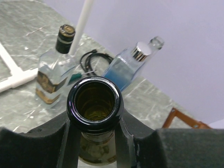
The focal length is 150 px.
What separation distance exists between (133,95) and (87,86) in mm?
557

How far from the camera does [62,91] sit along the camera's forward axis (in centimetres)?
42.4

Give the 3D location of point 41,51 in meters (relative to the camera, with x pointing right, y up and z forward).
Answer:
(-0.262, 0.121, 0.552)

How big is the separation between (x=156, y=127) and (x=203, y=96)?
263 mm

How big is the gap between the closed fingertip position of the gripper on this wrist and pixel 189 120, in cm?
35.2

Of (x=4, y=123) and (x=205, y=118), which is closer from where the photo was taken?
(x=4, y=123)

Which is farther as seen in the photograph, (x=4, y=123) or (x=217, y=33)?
(x=217, y=33)

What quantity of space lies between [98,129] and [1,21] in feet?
2.14

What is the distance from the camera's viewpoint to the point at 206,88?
25.86 inches

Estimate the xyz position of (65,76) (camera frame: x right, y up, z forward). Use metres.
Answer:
(-0.106, 0.016, 0.340)

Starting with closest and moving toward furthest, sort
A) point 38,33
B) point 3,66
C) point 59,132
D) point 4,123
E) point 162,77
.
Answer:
point 59,132, point 4,123, point 3,66, point 38,33, point 162,77

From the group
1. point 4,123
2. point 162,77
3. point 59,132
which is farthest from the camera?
point 162,77

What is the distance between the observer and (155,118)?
638 mm

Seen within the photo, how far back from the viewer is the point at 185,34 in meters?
0.56

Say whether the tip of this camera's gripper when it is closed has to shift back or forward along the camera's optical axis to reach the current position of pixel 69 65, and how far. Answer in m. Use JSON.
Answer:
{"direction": "forward", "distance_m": 0.177}

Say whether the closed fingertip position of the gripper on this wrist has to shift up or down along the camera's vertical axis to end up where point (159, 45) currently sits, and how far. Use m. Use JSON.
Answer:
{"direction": "up", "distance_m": 0.108}

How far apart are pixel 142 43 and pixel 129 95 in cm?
36.8

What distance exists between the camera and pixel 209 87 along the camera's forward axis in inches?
25.55

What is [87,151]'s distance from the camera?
0.14 metres

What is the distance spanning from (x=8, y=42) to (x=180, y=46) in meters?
0.63

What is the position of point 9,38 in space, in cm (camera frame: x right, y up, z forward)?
(-36.4, 16.1, 51.7)

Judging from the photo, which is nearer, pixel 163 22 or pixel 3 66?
pixel 3 66

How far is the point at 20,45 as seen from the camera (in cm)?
52.4

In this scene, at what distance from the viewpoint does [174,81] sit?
2.290 feet

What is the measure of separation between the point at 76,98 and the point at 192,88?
0.69 metres

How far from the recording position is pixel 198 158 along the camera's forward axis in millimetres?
31

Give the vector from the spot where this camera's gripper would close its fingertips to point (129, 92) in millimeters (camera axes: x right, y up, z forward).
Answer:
(85, -17, 500)
